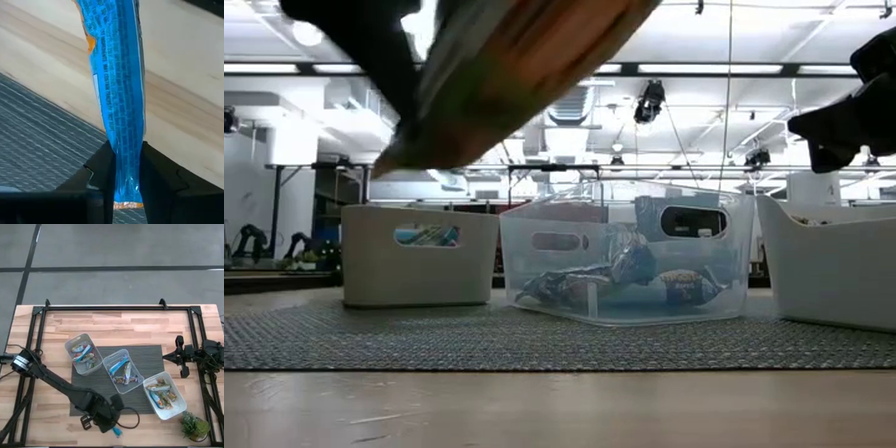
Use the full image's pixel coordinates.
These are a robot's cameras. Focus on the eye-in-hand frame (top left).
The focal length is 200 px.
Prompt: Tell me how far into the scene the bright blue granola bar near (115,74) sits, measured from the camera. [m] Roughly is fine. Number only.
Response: 0.09

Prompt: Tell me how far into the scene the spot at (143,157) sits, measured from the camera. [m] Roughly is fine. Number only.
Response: 0.09

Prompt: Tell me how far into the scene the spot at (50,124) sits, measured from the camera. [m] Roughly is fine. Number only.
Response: 0.19

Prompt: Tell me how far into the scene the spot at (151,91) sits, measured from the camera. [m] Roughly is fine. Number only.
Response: 0.17

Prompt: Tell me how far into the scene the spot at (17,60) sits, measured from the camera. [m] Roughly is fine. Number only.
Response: 0.19

